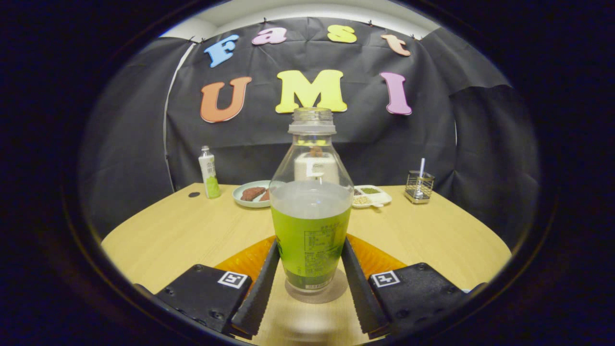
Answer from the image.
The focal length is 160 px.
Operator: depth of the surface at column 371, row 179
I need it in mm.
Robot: about 704 millimetres
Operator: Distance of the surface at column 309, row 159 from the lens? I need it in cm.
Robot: about 10.2 centimetres
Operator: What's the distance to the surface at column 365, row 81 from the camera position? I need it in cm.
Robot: about 59.0 centimetres
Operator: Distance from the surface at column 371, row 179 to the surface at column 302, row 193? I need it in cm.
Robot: about 67.2 centimetres
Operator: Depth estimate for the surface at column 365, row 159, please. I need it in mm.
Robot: about 682 millimetres
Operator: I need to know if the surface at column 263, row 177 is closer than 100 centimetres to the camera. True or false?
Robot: true
